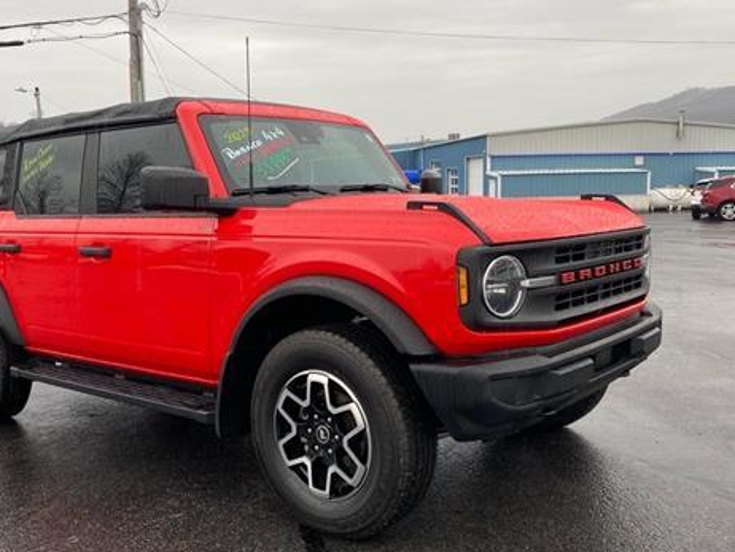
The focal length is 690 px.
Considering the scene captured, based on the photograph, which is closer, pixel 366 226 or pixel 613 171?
pixel 366 226

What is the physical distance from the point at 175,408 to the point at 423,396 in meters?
1.29

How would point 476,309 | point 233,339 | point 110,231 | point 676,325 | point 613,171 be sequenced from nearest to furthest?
point 476,309 → point 233,339 → point 110,231 → point 676,325 → point 613,171

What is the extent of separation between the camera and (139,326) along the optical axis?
12.0ft

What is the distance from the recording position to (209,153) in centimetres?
350

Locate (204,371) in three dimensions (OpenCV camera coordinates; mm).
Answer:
(-816, 477, 3421)

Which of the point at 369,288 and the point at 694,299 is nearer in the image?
the point at 369,288

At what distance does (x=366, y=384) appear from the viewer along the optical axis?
2.78 metres

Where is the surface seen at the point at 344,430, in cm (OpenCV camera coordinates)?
(-10, 67, 298)

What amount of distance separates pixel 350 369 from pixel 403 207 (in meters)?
0.72

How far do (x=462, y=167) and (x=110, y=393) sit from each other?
37.1 m

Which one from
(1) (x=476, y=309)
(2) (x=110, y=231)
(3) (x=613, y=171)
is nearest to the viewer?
(1) (x=476, y=309)

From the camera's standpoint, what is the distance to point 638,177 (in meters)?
35.4

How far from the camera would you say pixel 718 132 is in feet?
120

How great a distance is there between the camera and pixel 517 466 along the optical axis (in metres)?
3.75

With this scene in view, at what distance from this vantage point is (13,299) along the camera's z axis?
4.38 meters

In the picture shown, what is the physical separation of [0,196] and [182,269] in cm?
205

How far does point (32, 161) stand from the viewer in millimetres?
4425

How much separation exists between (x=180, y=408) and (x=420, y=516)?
1255 millimetres

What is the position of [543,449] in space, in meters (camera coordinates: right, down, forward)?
(1.01, 0.99, 4.00)

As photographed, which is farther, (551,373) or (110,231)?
(110,231)

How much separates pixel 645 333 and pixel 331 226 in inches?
65.0

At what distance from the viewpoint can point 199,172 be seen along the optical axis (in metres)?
3.33
